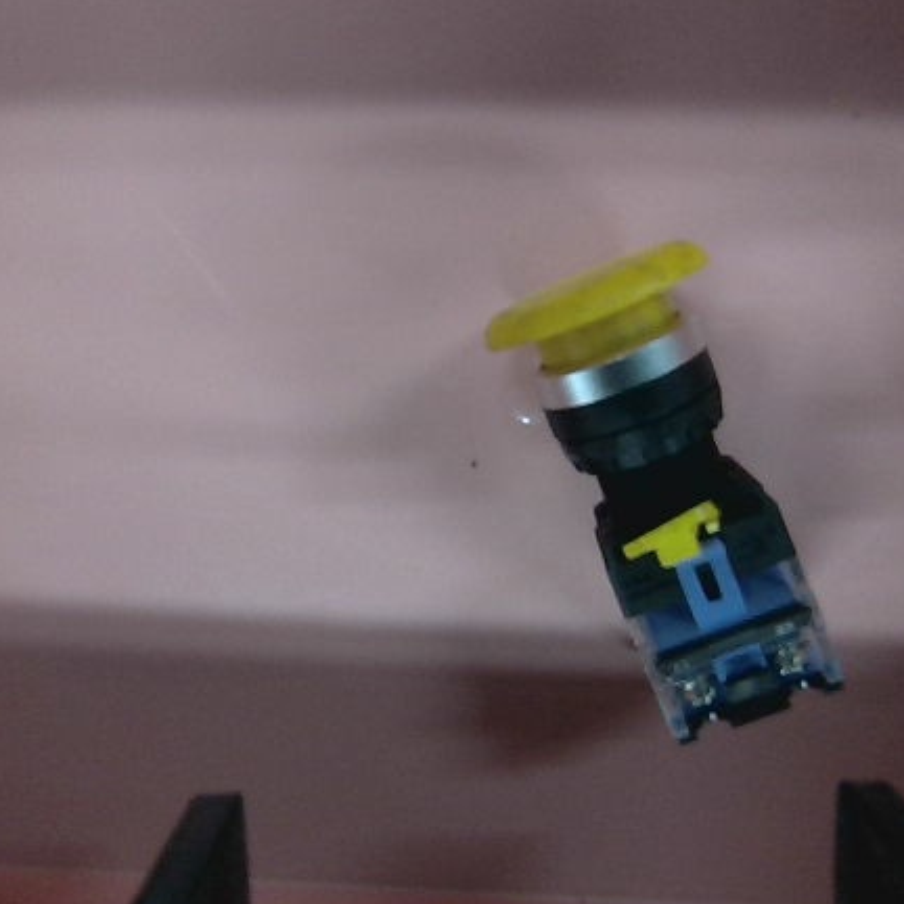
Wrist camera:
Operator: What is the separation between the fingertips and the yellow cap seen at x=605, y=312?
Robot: Approximately 0.082 meters.
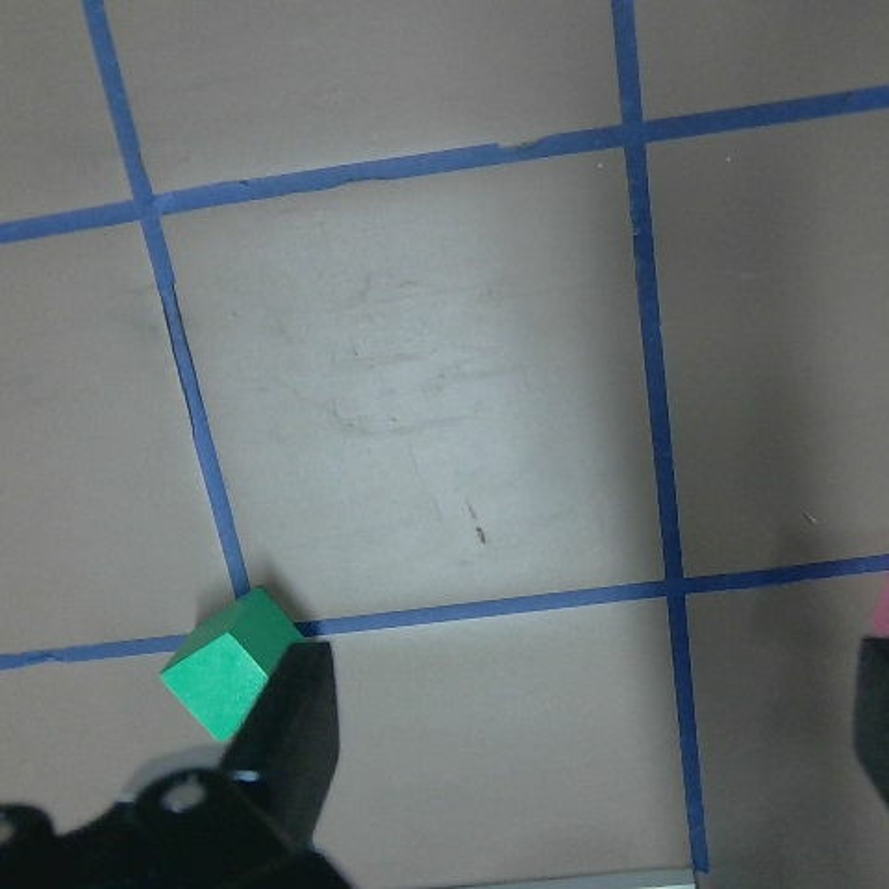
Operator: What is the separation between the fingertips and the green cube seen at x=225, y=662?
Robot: Approximately 0.332 meters.
